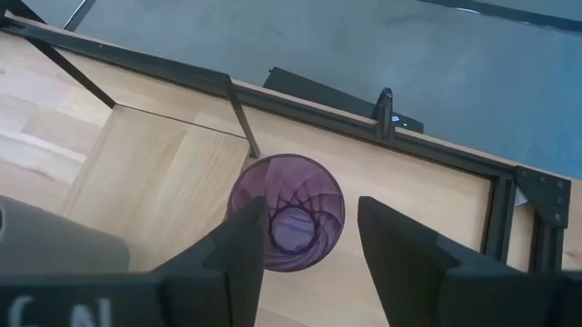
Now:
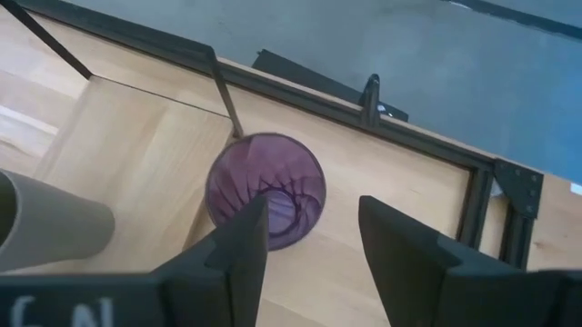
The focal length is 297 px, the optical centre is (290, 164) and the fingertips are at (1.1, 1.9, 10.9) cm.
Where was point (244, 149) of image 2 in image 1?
[262, 171]
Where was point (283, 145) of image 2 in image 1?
[299, 165]
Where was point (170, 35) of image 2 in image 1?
[189, 66]
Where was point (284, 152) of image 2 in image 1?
[300, 170]
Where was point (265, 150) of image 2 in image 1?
[282, 170]
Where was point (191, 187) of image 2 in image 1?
[210, 210]
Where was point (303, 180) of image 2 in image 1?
[321, 197]
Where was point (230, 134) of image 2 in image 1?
[247, 155]
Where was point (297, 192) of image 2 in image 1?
[316, 208]
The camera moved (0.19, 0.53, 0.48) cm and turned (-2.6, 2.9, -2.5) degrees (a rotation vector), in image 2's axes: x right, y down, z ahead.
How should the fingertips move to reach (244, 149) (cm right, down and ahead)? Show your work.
Match in image 1: (262, 171)
Lens distortion: small
Corrected for the turn = (262, 171) rotated by (2.6, -2.9, 2.5) degrees = (247, 156)
Parallax in y = 156 - 149 = 7 px, too small to triangulate
Estimated depth ~ 23.4 cm
Right of the camera = (x - centre x) * depth / focal length = (244 - 290) * 23.4 / 297 = -3.6 cm
Down from the camera = (y - centre y) * depth / focal length = (149 - 164) * 23.4 / 297 = -1.2 cm
From the fingertips = (right, down, depth) - fingertips = (-3.6, -1.2, 23.4) - (1.1, 1.9, 10.9) = (-4.7, -3.1, 12.5) cm
Between the fingers? no
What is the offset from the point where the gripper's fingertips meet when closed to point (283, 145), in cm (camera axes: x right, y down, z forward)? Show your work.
Match in image 1: (299, 165)
Lens distortion: small
Corrected for the turn = (299, 165) rotated by (2.6, -2.9, 2.5) degrees = (284, 152)
Parallax in y = 152 - 145 = 7 px, too small to triangulate
Estimated depth ~ 23.4 cm
Right of the camera = (x - centre x) * depth / focal length = (283 - 290) * 23.4 / 297 = -0.6 cm
Down from the camera = (y - centre y) * depth / focal length = (145 - 164) * 23.4 / 297 = -1.5 cm
From the fingertips = (right, down, depth) - fingertips = (-0.6, -1.5, 23.4) - (1.1, 1.9, 10.9) = (-1.7, -3.4, 12.5) cm
Between the fingers? no
